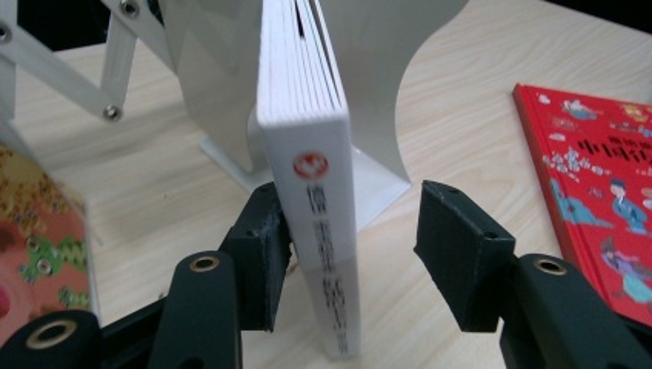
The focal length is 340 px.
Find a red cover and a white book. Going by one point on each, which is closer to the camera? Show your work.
Red cover: at (588, 131), depth ≈ 27.3 cm
White book: at (311, 197), depth ≈ 6.9 cm
Comparison: 6.9 < 27.3
Answer: white book
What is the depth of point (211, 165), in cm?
23.1
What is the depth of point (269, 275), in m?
0.073
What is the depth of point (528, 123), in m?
0.282
